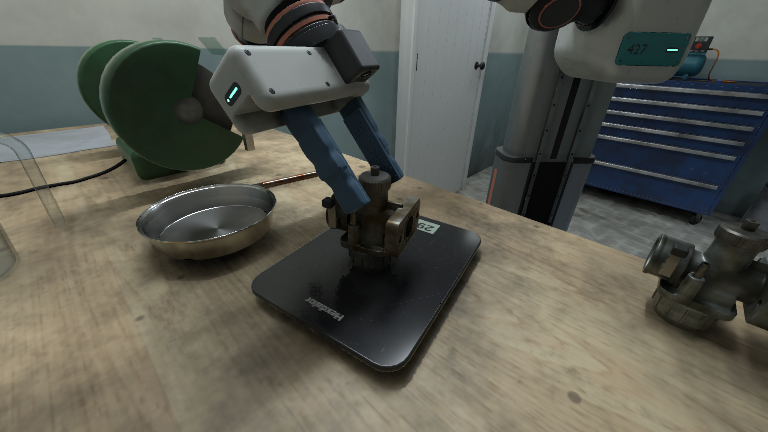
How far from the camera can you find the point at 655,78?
0.529 meters

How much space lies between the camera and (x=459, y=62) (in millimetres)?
2032

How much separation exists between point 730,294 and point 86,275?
0.601 metres

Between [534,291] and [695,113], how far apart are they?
268.5cm

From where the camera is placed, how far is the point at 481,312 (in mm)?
283

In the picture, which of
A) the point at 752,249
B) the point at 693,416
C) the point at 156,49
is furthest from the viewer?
the point at 156,49

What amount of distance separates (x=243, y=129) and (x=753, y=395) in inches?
16.28

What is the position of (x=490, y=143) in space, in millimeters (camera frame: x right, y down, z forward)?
(1107, -754, 3111)

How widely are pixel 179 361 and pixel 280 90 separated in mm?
219

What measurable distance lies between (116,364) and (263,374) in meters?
0.115

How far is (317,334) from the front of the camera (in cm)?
25.8

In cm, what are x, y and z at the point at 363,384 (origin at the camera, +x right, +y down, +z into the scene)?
(-1.5, 12.4, 22.0)

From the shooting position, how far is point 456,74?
2056mm

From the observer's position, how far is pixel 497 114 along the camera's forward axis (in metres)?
2.990

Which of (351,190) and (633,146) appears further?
(633,146)

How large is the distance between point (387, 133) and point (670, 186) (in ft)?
7.045

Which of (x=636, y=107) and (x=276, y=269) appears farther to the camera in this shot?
(x=636, y=107)

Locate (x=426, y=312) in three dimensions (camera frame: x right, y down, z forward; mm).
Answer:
(37, 83, 258)

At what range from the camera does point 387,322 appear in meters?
0.248

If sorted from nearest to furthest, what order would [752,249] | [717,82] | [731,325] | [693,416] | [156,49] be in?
1. [693,416]
2. [752,249]
3. [731,325]
4. [156,49]
5. [717,82]

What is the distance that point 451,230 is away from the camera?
37.7cm

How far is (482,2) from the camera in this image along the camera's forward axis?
1.983m
